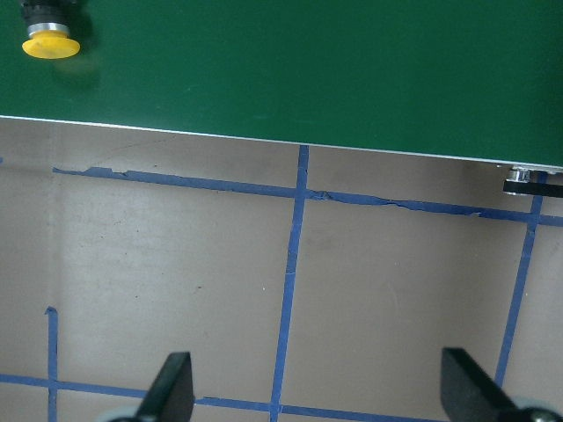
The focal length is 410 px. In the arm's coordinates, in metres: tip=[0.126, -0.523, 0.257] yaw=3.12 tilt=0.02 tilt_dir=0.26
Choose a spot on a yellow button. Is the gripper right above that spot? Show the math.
Yellow button: pixel (48, 40)
Spot straight below the gripper: (301, 243)
Offset right in the picture: about -0.188 m
Offset up in the picture: about 0.175 m
Picture right, in the arm's axes = (cos(yaw), sin(yaw)) = (cos(3.12), sin(3.12)) = (-1.000, 0.022)
Picture up, in the arm's axes = (-sin(yaw), cos(yaw)) = (-0.022, -1.000)
Move = offset right * picture right + offset up * picture up = -0.188 * (-1.000, 0.022) + 0.175 * (-0.022, -1.000) = (0.184, -0.179) m
New position = tip + move = (0.126, -0.523) + (0.184, -0.179) = (0.310, -0.702) m
Distance to move = sqrt(0.184^2 + (-0.179)^2) = 0.257 m
Lined up (within 0.02 m)? 0.257 >= 0.02, so no
